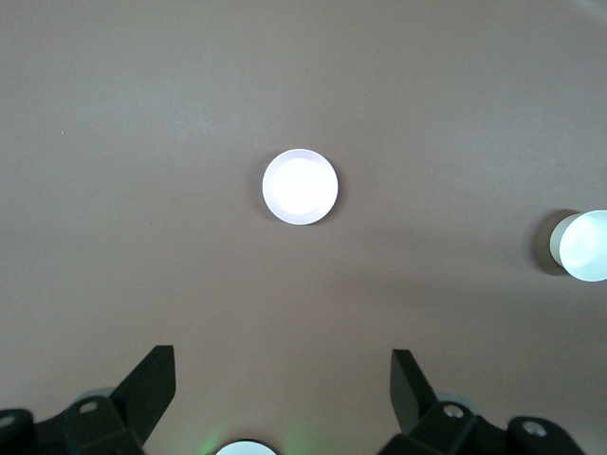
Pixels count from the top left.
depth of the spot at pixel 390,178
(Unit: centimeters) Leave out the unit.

62.4

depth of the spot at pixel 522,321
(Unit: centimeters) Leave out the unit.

66.1

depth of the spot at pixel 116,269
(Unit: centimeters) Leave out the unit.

65.4

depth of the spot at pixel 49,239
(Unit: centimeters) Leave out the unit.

64.5

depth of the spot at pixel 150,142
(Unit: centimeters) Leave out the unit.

61.6

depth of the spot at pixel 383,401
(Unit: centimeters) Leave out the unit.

69.1

